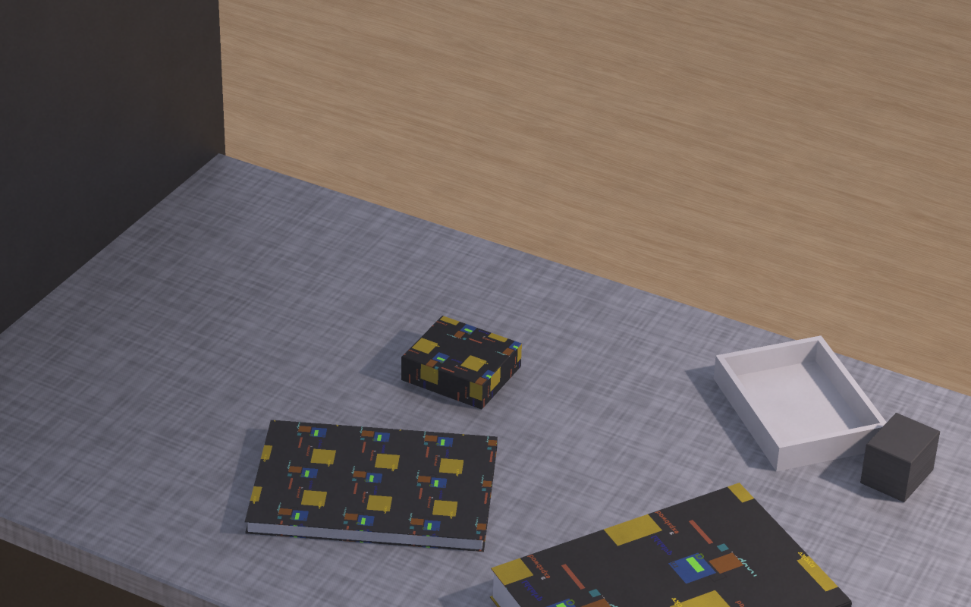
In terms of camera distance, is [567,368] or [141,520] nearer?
[141,520]

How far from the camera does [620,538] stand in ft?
6.286

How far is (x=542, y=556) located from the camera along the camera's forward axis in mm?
1896

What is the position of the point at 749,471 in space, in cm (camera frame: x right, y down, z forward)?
(23.0, 14.6, 204.0)

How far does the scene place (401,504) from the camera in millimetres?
1972

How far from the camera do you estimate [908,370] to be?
3.610m

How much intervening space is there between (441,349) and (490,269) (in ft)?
0.579

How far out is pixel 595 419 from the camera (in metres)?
2.093

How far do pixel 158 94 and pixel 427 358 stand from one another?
1.353 ft

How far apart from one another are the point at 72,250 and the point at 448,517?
51.5 centimetres

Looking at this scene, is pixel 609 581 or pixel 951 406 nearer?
pixel 609 581

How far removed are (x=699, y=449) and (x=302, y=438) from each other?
13.72 inches

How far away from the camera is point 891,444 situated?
6.577 feet

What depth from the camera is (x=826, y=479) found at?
2.035m

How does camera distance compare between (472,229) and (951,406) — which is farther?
(472,229)

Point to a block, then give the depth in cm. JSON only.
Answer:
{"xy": [900, 457], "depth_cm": 199.1}

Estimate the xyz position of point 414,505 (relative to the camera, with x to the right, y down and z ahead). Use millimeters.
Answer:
(-60, 170, 1971)

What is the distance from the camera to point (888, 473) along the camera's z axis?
200.5 cm

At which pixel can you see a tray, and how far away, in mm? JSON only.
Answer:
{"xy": [798, 402], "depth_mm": 2116}
